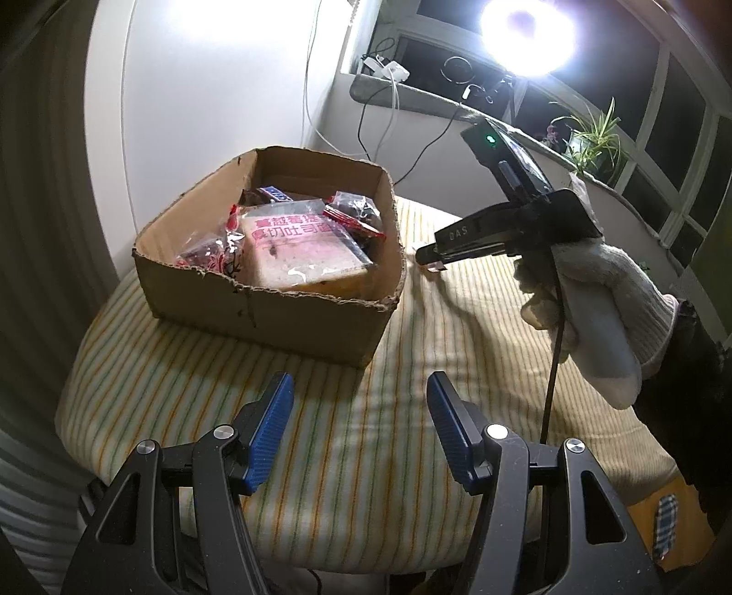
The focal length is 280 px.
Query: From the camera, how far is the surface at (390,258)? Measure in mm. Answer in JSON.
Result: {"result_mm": 197}
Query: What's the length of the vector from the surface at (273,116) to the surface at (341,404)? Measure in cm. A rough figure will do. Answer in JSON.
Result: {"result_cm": 43}
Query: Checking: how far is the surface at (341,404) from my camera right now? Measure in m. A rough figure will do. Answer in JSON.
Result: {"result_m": 0.16}
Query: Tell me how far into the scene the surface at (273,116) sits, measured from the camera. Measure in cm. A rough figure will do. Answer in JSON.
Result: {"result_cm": 36}
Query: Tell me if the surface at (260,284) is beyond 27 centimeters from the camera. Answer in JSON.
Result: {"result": false}
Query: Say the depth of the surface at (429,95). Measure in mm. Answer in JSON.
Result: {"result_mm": 530}
